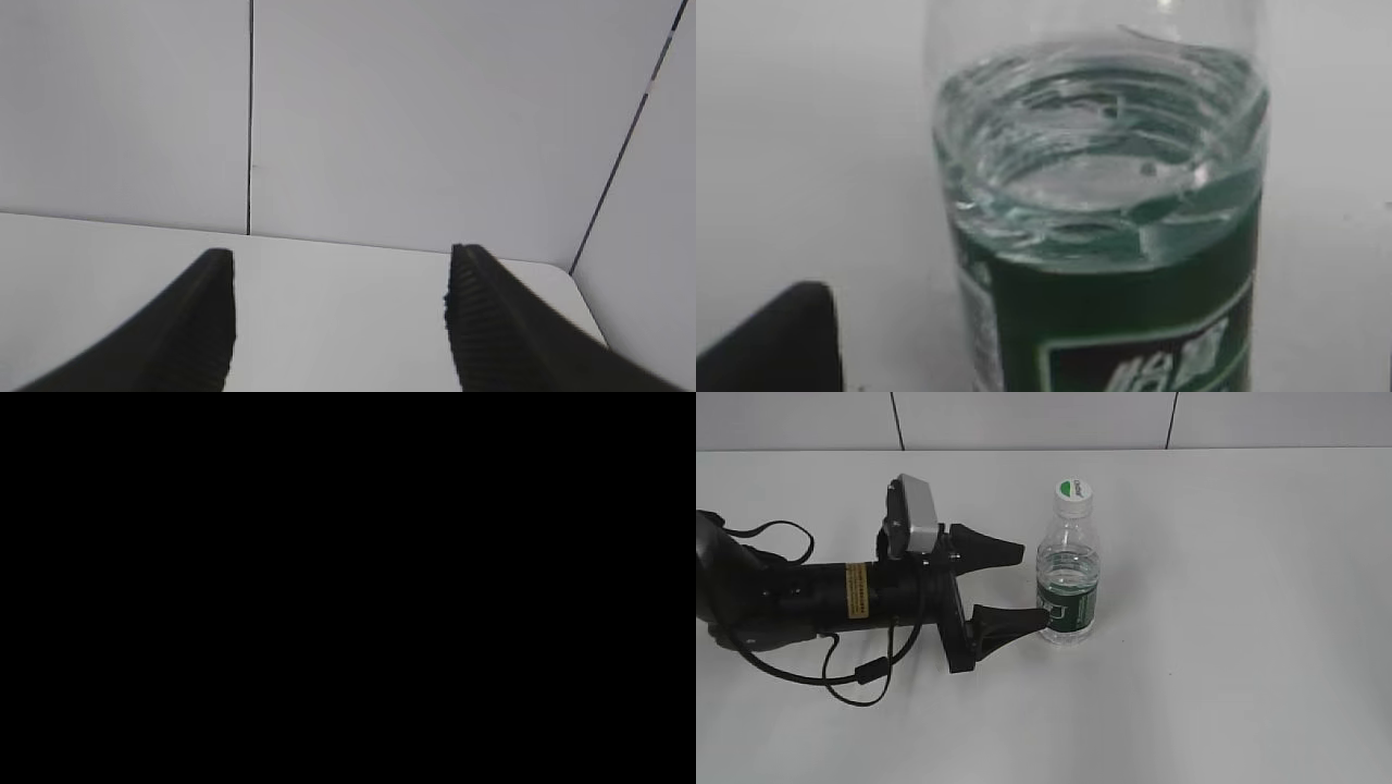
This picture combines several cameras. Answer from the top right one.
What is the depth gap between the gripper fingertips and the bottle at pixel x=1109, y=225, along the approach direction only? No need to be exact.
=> 12 millimetres
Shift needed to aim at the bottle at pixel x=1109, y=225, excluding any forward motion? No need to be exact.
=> 1 millimetre left, 12 millimetres up
